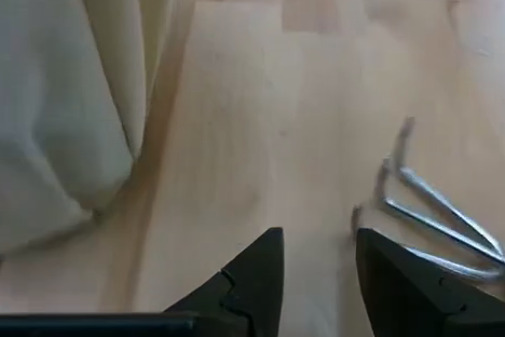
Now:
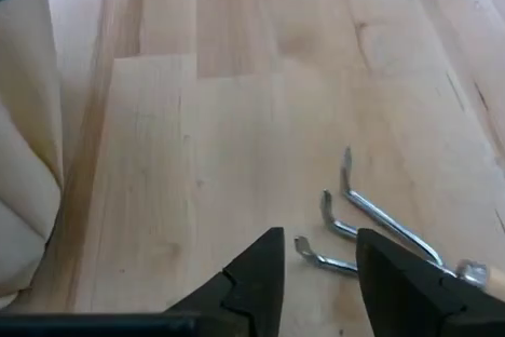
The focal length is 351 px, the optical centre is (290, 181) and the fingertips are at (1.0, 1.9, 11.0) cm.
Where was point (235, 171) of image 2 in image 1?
[316, 125]
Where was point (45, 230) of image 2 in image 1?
[135, 150]
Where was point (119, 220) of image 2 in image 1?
[196, 156]
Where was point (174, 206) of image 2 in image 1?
[253, 151]
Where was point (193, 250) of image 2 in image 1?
[270, 198]
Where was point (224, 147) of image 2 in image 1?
[306, 100]
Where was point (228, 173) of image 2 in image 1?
[308, 126]
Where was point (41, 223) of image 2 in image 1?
[133, 142]
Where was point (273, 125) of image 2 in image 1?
[356, 86]
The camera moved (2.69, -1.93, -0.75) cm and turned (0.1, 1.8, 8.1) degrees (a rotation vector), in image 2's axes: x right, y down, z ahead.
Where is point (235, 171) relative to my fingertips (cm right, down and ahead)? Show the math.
Match in image 1: (316, 125)
Lens distortion: small
Corrected for the turn = (316, 125) rotated by (-0.1, -1.8, -8.1) degrees = (297, 123)
Disparity in x = 297 - 235 = 62 px
Pixels from centre = 297 - 290 = 7 px
Depth = (focal length * move right - pixels from centre * move ahead) / disparity = (351 * 2.69 - 7 * (-0.75)) / 62 = (944.19 - (-5.25)) / 62 = 949.44 / 62 = 15.3 cm
Right of the camera = (x - centre x) * depth / focal length = (235 - 290) * 15.3 / 351 = -2.4 cm
Down from the camera = (y - centre y) * depth / focal length = (171 - 181) * 15.3 / 351 = -0.4 cm
From the fingertips = (right, down, depth) - fingertips = (-2.4, -0.4, 15.3) - (1.0, 1.9, 11.0) = (-3.4, -2.3, 4.3) cm
Between the fingers? no
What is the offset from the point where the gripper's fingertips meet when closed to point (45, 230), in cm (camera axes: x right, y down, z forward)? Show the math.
Match in image 1: (135, 150)
Lens distortion: small
Corrected for the turn = (135, 150) rotated by (-0.1, -1.8, -8.1) degrees = (119, 173)
Disparity in x = 119 - 45 = 74 px
Pixels from centre = 119 - 290 = -171 px
Depth = (focal length * move right - pixels from centre * move ahead) / disparity = (351 * 2.69 - (-171) * (-0.75)) / 74 = (944.19 - 128.25) / 74 = 815.94 / 74 = 11.0 cm
Right of the camera = (x - centre x) * depth / focal length = (45 - 290) * 11.0 / 351 = -7.7 cm
Down from the camera = (y - centre y) * depth / focal length = (230 - 181) * 11.0 / 351 = 1.5 cm
From the fingertips = (right, down, depth) - fingertips = (-7.7, 1.5, 11.0) - (1.0, 1.9, 11.0) = (-8.7, -0.4, 0.0) cm
Between the fingers? no
